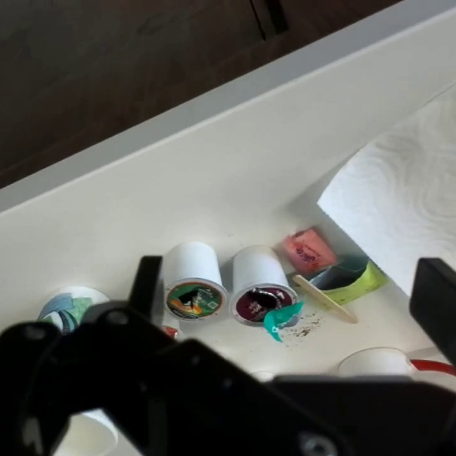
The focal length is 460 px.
For a two-finger grasp, how wide is the pink packet? [mm]
Answer: 33
Tell me the distance from the camera to the teal scrap. [mm]
Answer: 341
